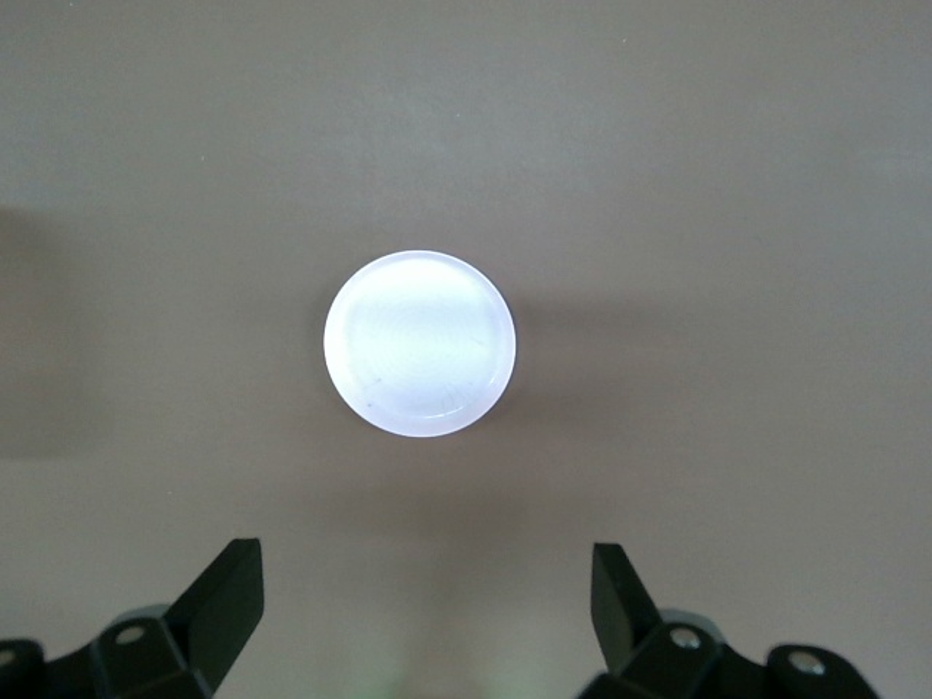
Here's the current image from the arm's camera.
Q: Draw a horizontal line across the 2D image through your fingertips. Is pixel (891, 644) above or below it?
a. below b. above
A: a
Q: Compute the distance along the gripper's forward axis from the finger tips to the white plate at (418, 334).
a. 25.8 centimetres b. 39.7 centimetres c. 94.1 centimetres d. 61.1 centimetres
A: b
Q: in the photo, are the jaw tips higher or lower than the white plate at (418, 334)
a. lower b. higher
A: a
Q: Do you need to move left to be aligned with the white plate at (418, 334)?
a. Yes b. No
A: a
